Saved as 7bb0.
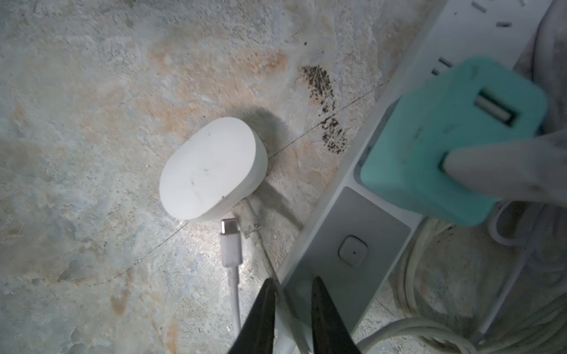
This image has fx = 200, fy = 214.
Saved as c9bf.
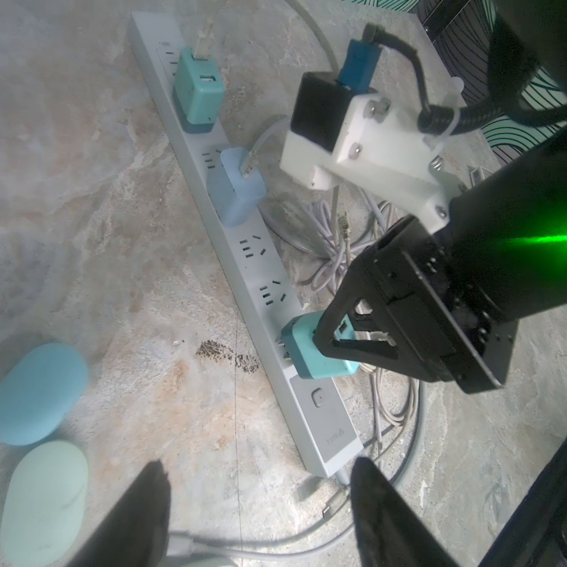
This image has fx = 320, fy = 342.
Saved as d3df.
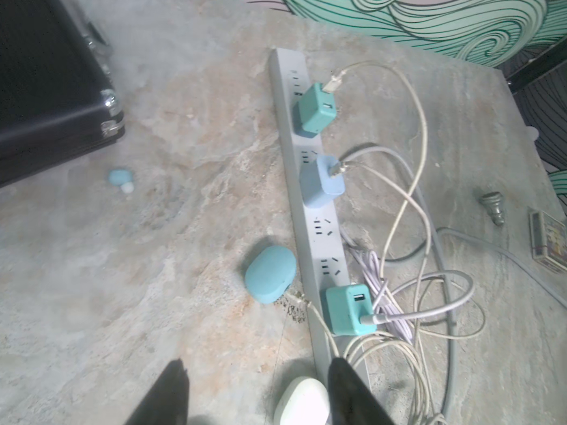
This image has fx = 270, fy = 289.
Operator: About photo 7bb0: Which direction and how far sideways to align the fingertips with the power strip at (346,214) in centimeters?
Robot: 2.8 cm to the right
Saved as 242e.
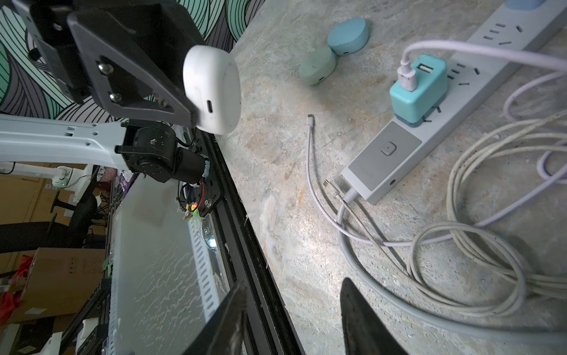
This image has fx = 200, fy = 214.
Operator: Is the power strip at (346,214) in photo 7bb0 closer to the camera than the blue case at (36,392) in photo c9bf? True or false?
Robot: True
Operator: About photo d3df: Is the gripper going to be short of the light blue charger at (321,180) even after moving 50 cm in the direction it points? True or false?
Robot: False
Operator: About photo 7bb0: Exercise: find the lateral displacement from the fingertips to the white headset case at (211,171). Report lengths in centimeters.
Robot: 3.9 cm to the left
